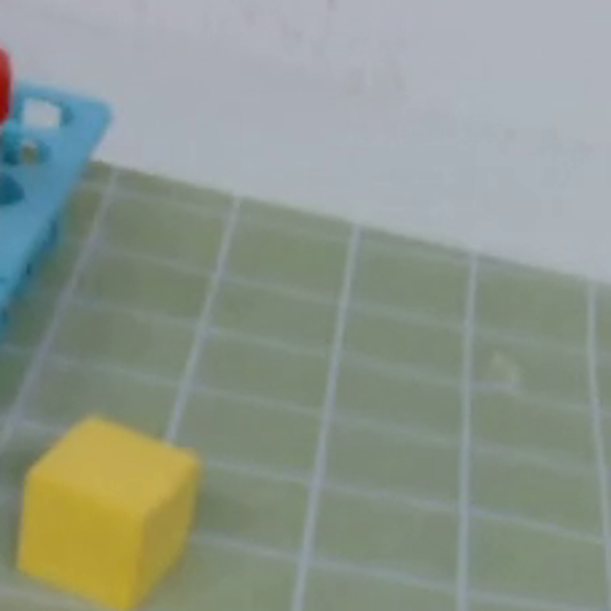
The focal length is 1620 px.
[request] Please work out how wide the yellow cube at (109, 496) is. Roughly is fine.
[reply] Just about 5 centimeters.
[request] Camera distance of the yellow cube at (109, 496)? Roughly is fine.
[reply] Maybe 45 centimeters.
